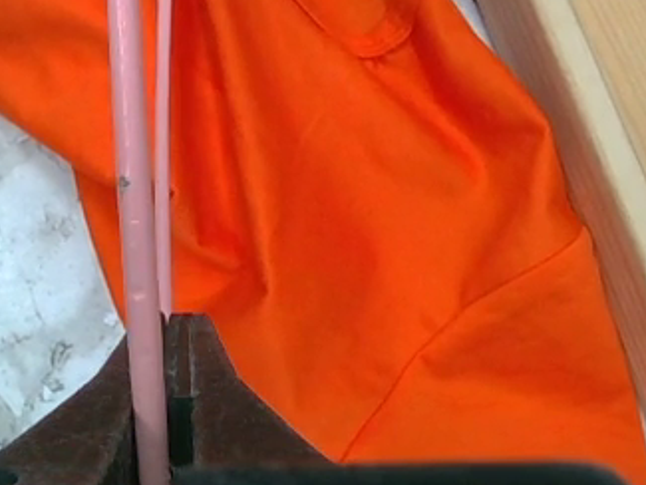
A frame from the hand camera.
Q1. Less than 80cm from the camera: is that where the spot at pixel 480,269 is?
A. No
B. Yes
A1. B

Q2. What is the Euclidean distance between the spot at pixel 0,32 and the spot at pixel 480,269?
A. 15.1cm
B. 23.7cm
A2. B

Q3. How far from the spot at pixel 579,203 is the spot at pixel 462,203?
A. 7.7cm
B. 5.2cm
A3. B

Q4. Measure how far the spot at pixel 436,426 and the spot at pixel 289,98 are from each other.
A. 25.7cm
B. 69.7cm
C. 42.3cm
D. 15.6cm
A4. D

Q5. depth of the spot at pixel 579,203
A. 63.0cm
B. 36.4cm
A5. B

